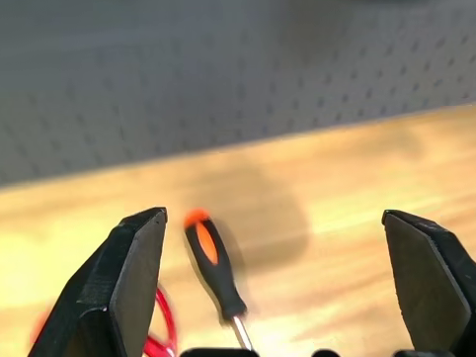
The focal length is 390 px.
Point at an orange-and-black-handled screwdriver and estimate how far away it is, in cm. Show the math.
Pixel: (205, 242)
Edges: (207, 286), (233, 275)
Apparent span = sqrt((233 - 207)^2 + (286 - 275)^2) = 28 px
Real span: about 2.0 cm
Depth = focal length * real span / apparent span = 390 * 2.0 / 28 = 27.9 cm
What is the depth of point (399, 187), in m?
0.343
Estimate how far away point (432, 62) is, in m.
0.337
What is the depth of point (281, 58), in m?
0.286
